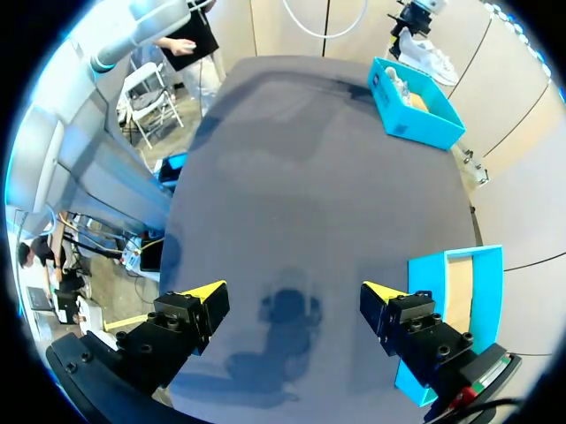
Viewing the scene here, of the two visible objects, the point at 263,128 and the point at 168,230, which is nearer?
the point at 168,230

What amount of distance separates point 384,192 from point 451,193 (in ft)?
0.954

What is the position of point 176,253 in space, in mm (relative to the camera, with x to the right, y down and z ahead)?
(-309, 93, 406)

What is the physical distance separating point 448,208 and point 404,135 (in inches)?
11.14

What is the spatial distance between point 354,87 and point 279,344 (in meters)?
0.908

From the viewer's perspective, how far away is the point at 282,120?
1.751 feet

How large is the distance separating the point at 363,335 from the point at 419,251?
260 mm

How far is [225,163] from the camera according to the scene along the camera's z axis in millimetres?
484

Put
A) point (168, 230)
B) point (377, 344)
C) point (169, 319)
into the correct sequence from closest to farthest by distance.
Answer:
point (169, 319)
point (377, 344)
point (168, 230)

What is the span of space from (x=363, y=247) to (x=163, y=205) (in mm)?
862

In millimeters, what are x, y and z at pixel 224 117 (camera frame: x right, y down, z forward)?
(-247, -349, 546)

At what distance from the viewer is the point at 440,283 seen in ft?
0.870

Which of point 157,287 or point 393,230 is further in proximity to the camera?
point 157,287

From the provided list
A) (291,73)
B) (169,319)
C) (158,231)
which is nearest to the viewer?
(169,319)

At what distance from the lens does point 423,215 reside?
1.443 ft

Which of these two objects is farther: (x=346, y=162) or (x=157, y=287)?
(x=157, y=287)

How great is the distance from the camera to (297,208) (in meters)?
0.445

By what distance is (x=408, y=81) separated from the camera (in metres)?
0.573

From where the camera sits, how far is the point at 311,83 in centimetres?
60.6

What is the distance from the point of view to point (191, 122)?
1.538 meters

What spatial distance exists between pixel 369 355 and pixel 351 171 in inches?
18.97

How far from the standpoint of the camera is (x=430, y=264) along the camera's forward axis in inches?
12.26

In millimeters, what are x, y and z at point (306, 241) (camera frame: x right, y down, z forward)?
(25, 55, 421)
